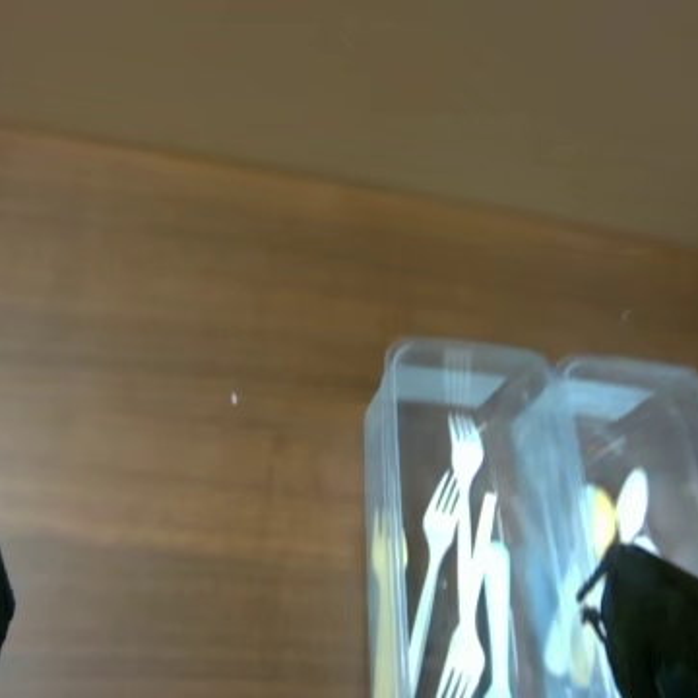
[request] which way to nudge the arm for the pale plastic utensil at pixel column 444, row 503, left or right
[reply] From the hand's current position, the pale plastic utensil at pixel column 444, row 503 is to the right.
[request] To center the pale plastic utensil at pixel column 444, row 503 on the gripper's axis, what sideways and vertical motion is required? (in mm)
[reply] The sideways and vertical offset from the gripper's axis to the pale plastic utensil at pixel column 444, row 503 is 111 mm right and 266 mm down.
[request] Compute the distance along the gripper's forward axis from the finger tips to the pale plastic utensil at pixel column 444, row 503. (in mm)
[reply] Ignoring sideways offset, the pale plastic utensil at pixel column 444, row 503 is ahead of the fingertips along the approach axis by 337 mm.
